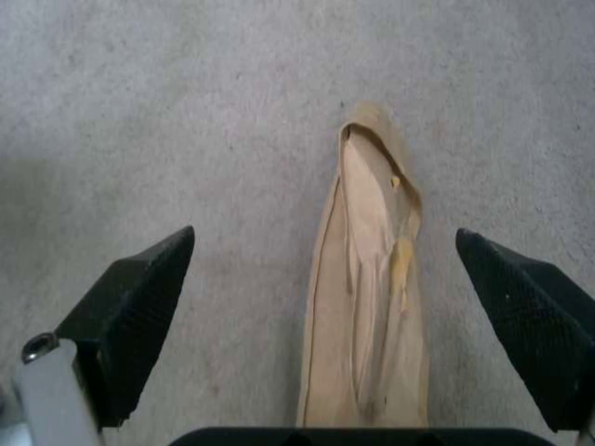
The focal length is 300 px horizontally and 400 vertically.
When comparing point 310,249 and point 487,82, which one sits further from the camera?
point 487,82

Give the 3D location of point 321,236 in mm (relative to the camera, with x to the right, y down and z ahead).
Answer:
(18, 7, 217)

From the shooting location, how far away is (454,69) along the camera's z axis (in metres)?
0.285

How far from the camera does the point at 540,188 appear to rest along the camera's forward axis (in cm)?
23.6

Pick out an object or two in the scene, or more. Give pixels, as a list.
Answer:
- flattened tan paper bag (372,291)

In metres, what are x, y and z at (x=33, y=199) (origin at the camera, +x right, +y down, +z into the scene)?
(-0.205, -0.015, 0.233)

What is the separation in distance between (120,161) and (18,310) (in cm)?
10.2

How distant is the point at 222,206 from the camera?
0.754 ft

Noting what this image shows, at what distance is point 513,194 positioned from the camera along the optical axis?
23.4 centimetres

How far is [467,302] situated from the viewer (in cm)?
20.5

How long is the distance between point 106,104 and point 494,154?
338mm

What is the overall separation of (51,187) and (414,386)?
0.287m

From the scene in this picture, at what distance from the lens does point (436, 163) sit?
24.4 cm

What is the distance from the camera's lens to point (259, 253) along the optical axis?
216mm

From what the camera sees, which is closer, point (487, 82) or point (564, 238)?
point (564, 238)

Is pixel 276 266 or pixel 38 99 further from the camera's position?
pixel 38 99

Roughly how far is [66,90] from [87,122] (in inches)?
1.60

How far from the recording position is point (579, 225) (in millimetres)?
224
